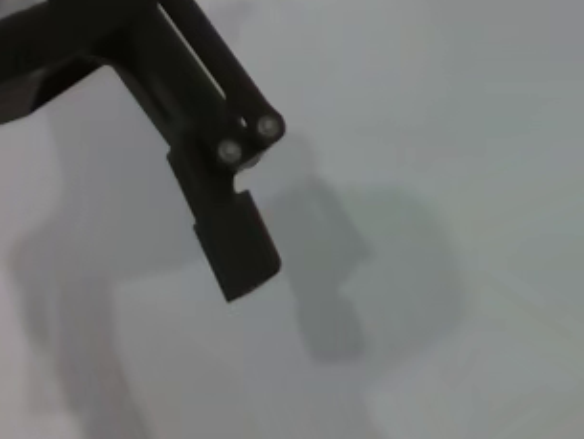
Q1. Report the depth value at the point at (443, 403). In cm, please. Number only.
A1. 31.0

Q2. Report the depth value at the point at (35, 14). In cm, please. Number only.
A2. 22.1

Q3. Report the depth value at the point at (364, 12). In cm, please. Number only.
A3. 38.9

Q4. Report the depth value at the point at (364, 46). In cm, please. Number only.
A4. 38.1

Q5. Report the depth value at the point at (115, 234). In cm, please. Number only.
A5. 34.5

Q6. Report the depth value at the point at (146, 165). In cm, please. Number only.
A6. 35.8

